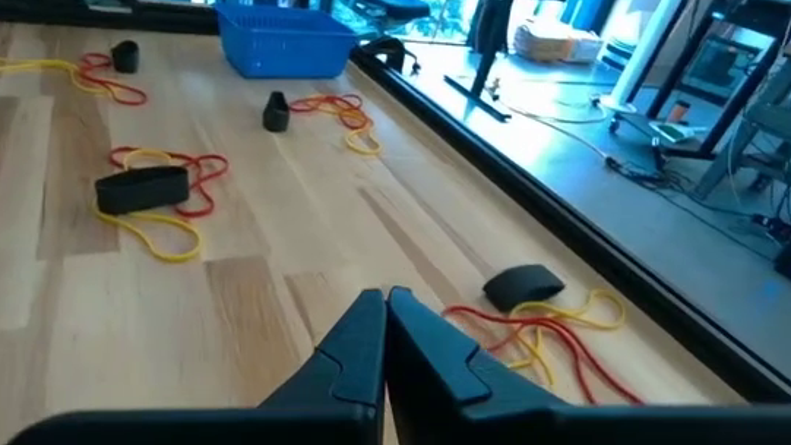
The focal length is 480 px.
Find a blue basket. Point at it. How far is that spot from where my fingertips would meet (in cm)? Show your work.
Where the fingertips would meet: at (389, 307), depth ~ 10.9 cm
Blue basket: at (284, 43), depth ~ 52.5 cm
Forward = object depth - fingertip depth = 52.5 - 10.9 = 41.6 cm
Right of the fingertips ~ -7.6 cm
Down from the fingertips ~ -22.1 cm
Straight-line distance = sqrt(forward**2 + right**2 + down**2) = sqrt(41.6**2 + (-7.6)**2 + (-22.1)**2) = 47.7 cm
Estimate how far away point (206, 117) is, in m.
0.446
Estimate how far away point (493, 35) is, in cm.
325.2
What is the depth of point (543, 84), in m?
3.901
